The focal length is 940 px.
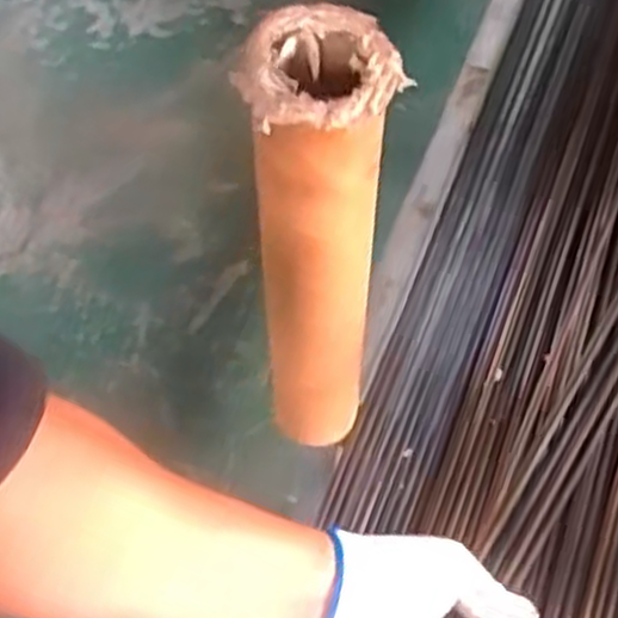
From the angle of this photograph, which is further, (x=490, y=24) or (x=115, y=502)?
(x=490, y=24)

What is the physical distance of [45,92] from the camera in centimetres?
210.7

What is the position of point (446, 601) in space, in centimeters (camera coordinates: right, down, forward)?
(8.0, 17.0, 53.6)

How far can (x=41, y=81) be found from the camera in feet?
6.955

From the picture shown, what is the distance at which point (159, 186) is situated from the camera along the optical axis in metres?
1.946

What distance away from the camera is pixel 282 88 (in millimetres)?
609

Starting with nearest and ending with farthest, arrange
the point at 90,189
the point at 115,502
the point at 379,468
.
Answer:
the point at 115,502, the point at 379,468, the point at 90,189

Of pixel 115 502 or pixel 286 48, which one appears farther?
pixel 286 48

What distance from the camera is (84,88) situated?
2.108 meters

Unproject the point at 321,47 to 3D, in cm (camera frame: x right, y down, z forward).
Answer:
(0.9, -17.4, 64.4)

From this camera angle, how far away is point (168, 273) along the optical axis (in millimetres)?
1843

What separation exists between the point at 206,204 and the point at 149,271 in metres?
0.175

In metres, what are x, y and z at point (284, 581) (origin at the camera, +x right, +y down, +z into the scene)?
(-0.013, 0.146, 0.497)

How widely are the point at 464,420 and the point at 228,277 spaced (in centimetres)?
84.0

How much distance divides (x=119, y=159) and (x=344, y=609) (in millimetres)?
1620

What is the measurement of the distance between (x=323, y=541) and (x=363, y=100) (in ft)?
0.890

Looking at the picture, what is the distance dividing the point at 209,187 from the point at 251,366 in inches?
15.97

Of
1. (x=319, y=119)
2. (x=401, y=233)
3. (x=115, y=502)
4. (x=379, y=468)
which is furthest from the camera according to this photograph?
(x=401, y=233)

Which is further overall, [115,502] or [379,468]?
[379,468]

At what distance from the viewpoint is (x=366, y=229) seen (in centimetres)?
71.1

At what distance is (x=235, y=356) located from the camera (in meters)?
1.718

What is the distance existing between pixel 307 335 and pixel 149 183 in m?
1.236

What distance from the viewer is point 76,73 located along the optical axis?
2.119m
